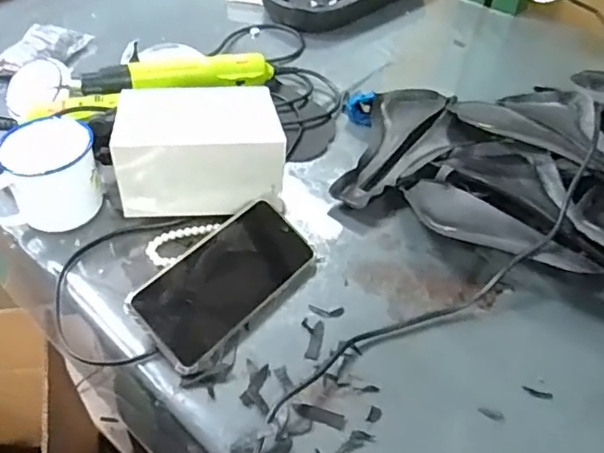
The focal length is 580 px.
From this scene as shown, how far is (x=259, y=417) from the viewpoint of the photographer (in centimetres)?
43.5

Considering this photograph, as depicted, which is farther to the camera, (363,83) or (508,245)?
(363,83)

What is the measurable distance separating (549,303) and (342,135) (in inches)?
11.34

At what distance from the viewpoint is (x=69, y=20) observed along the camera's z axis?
2.844 ft

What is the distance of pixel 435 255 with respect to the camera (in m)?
0.556

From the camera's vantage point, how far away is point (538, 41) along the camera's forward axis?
2.994 ft

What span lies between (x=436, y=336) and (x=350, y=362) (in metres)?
0.079

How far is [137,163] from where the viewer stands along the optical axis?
0.529 meters

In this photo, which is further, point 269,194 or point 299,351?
point 269,194

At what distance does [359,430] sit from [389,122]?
37.4 cm

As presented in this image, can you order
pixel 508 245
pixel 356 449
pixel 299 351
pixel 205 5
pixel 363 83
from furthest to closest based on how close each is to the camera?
pixel 205 5, pixel 363 83, pixel 508 245, pixel 299 351, pixel 356 449

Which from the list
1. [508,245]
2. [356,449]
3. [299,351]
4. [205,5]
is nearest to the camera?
[356,449]

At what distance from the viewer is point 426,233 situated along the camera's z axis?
574mm

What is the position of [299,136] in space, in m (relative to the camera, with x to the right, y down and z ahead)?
(-0.003, -0.104, 0.669)

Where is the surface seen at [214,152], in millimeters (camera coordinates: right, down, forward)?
(-81, -69, 533)

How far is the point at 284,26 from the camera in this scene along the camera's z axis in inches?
33.97

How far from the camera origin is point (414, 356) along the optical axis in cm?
48.0

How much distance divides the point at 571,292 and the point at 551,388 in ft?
0.355

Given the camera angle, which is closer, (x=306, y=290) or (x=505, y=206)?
(x=306, y=290)

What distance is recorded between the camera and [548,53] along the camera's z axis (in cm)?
90.8

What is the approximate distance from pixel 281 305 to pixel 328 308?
4.1 cm

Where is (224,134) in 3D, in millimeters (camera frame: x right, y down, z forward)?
(-72, -85, 532)
